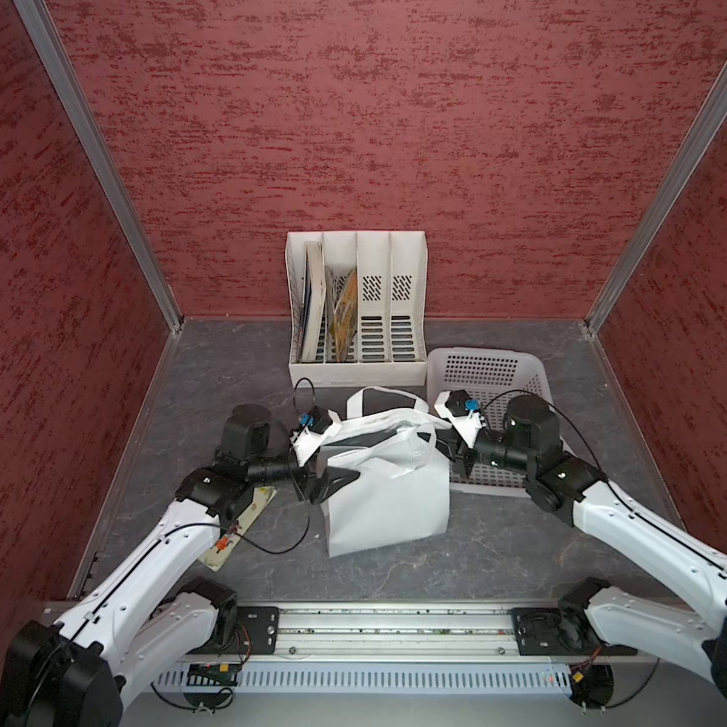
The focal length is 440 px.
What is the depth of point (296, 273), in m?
1.109
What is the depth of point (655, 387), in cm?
101.2
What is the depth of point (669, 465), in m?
0.978
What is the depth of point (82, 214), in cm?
86.7
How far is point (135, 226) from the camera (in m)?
1.016
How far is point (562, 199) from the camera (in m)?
0.986
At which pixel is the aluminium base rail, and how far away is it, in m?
(310, 635), 0.764 m
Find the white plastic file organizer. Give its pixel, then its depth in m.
(356, 300), 1.048 m
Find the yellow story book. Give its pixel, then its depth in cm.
(342, 291), 96.9 cm
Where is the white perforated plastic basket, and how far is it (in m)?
(491, 377), 1.058 m
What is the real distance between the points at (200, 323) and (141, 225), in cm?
29.8
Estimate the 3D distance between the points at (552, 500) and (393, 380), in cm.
52.7
